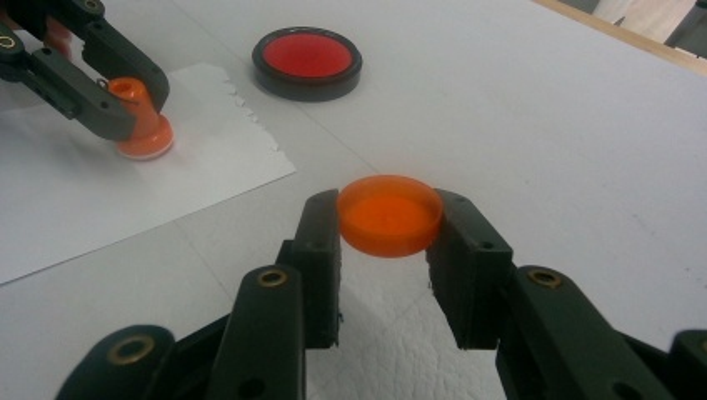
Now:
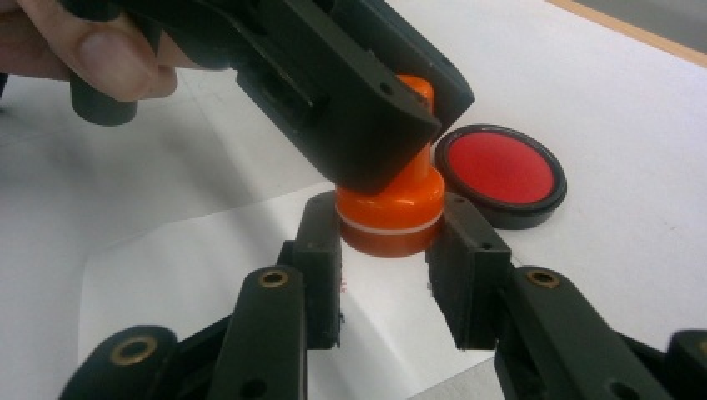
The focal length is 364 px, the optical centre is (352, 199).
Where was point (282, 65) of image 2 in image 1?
moved
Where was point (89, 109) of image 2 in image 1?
out of view
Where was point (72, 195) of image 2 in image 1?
out of view
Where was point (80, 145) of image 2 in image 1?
out of view
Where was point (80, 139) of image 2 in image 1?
out of view
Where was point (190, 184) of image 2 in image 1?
[20, 85]
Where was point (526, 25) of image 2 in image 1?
out of view
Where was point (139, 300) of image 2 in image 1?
out of view
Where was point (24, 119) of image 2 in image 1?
out of view
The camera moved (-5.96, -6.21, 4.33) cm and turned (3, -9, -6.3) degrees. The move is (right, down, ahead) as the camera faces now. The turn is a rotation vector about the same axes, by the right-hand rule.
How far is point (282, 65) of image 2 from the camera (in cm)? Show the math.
Match in image 1: it moved, so can't triangulate
Depth by eye ≈ 6.6 cm
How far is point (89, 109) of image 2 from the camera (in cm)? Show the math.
Match in image 1: out of view, so can't triangulate
Depth by eye ≈ 14.4 cm
